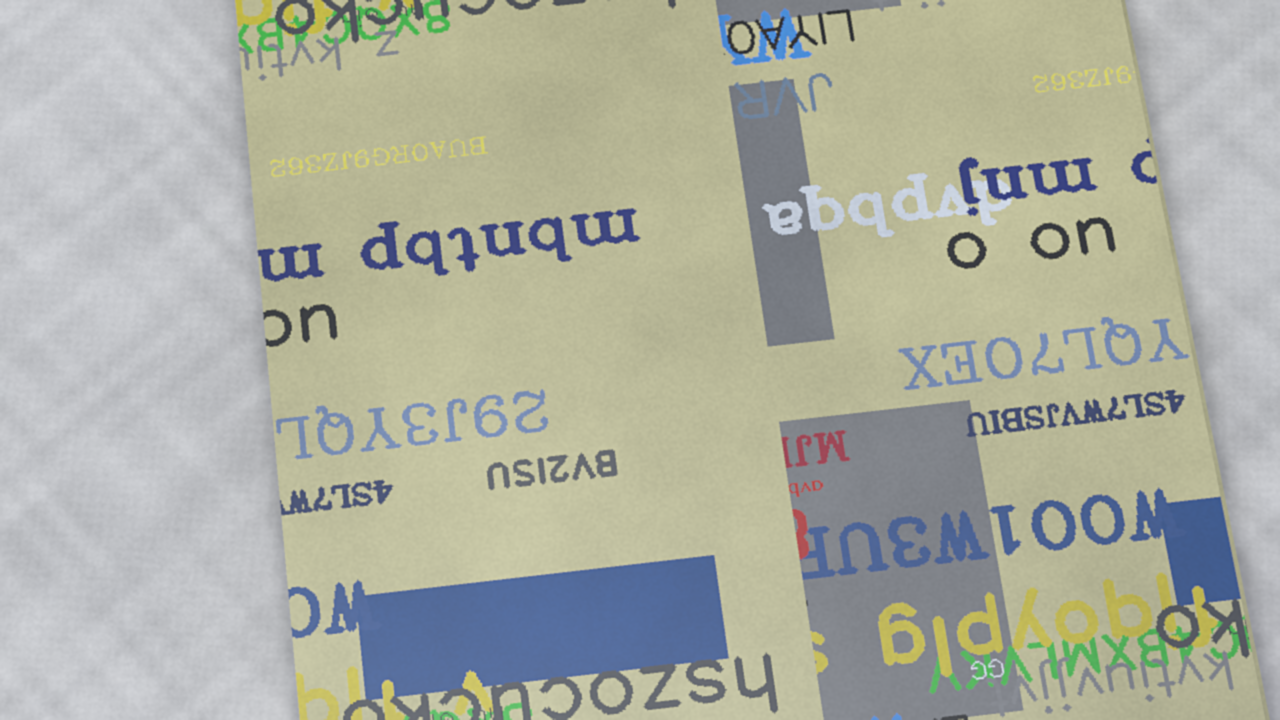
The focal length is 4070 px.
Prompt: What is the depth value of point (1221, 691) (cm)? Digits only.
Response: 72.3

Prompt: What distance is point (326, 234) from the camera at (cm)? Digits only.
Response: 76.5

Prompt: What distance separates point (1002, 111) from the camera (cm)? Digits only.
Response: 77.5

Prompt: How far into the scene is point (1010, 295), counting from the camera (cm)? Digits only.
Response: 75.8

